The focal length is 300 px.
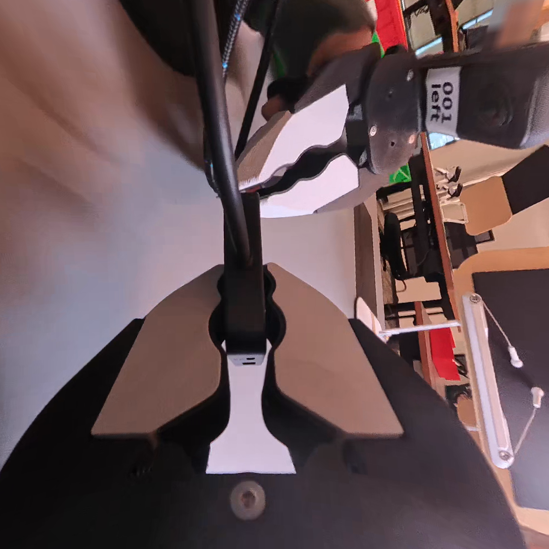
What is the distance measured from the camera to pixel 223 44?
0.270 metres

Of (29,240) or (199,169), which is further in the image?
(199,169)

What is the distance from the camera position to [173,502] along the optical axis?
1.81 inches

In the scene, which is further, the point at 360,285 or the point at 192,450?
the point at 360,285

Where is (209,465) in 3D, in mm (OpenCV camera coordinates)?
(-42, 121, 182)

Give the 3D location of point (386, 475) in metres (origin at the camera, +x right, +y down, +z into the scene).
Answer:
(0.020, 0.038, 0.057)

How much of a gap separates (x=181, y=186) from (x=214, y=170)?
0.144m

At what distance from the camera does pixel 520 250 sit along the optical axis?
461mm

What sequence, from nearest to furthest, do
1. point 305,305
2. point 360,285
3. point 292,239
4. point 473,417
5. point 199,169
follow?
point 305,305
point 199,169
point 292,239
point 360,285
point 473,417

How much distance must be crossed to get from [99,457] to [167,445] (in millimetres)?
13

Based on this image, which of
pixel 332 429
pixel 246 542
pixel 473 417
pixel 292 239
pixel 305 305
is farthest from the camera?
pixel 473 417

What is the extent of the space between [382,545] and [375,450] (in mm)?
18

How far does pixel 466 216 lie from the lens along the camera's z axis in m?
2.079

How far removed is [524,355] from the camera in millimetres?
410

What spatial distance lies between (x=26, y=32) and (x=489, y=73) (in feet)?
0.744

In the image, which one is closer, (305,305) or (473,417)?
(305,305)

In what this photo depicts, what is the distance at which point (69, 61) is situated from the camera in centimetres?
15.1

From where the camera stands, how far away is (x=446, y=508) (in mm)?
53

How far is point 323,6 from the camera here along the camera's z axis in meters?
0.236

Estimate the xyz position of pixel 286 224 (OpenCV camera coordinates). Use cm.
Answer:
(1.1, -5.4, 34.0)

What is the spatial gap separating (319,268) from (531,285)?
0.945 feet

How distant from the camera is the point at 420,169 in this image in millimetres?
2182

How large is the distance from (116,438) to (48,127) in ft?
0.484
